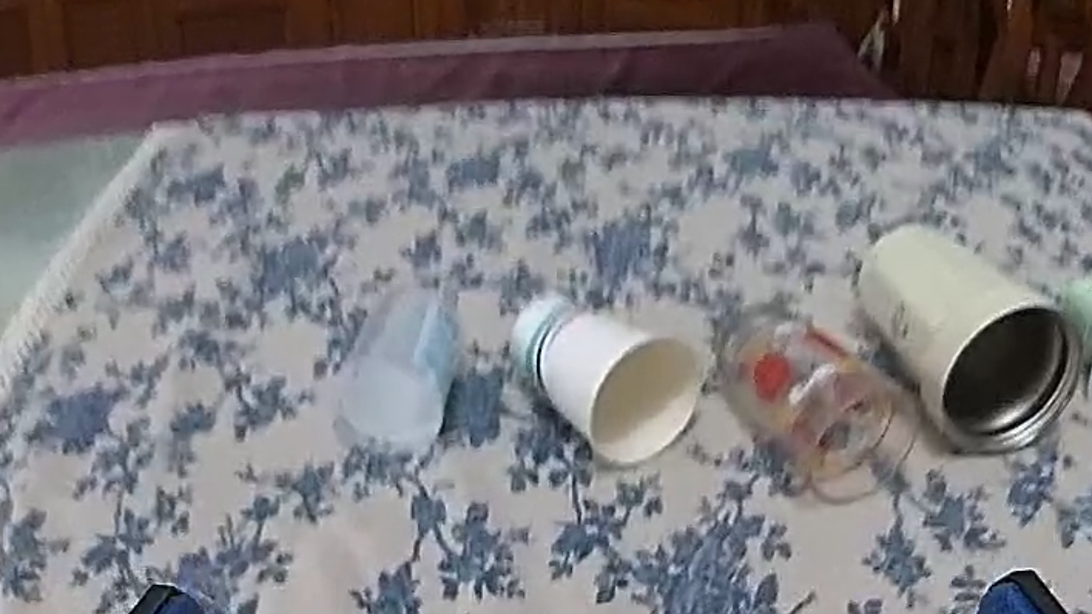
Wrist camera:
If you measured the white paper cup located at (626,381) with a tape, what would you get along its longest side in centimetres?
9.9
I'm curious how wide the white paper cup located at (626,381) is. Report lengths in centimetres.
5.6
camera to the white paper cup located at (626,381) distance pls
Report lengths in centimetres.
46.2
